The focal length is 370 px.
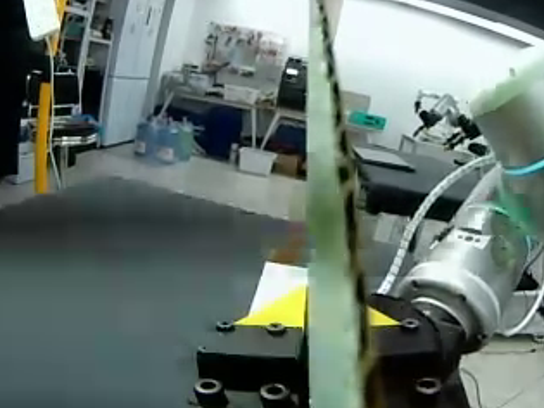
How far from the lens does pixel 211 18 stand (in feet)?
15.390

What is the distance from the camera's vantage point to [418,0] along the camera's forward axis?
3933 millimetres

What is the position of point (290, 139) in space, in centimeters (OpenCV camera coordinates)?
(23.3, -80.6, 449.5)

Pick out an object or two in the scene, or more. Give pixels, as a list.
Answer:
- cardboard (334, 149)

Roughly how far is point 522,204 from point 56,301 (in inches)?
18.77

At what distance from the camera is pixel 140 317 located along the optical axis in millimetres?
365

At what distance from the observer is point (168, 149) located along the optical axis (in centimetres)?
374.1

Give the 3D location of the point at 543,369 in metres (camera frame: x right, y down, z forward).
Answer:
(1.306, 0.900, 1.327)

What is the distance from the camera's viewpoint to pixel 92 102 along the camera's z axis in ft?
11.854

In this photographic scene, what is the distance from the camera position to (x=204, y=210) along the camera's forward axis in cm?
70.8

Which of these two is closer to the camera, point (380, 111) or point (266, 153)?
point (266, 153)

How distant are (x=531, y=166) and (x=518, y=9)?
5.200 metres

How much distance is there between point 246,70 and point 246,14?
813mm

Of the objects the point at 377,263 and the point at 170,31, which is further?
the point at 170,31

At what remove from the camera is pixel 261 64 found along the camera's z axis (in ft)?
15.453

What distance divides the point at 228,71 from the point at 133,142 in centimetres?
161.3

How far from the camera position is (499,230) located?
0.296 metres

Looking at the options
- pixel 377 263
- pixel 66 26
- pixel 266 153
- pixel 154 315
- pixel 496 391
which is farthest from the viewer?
pixel 266 153
